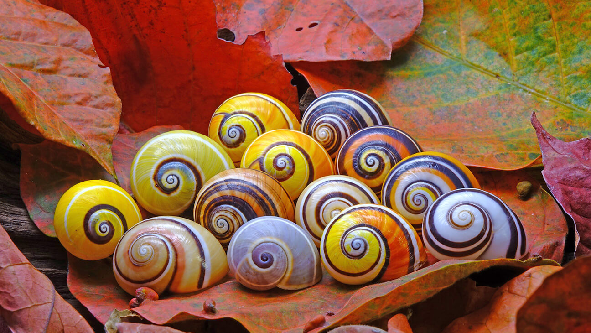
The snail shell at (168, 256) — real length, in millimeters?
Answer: 24
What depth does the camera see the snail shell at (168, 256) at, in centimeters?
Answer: 13.4
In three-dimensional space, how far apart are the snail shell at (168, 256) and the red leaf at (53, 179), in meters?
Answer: 0.037
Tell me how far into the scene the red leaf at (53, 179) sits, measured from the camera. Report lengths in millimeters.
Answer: 148
